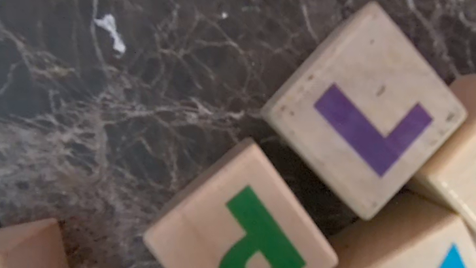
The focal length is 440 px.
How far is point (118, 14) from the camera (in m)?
0.111
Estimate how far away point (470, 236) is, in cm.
9.3
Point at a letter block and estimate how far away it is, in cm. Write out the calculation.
Pixel: (367, 111)
Edges: (310, 166), (421, 55)
Size in pixels = sqrt((421 - 310)**2 + (166 - 55)**2) = 157 px
Physical size ~ 3.0 cm
Distance = focal length * physical size / size in pixels = 440 * 3.0 / 157 = 8.4 cm
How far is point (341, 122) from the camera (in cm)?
8.7
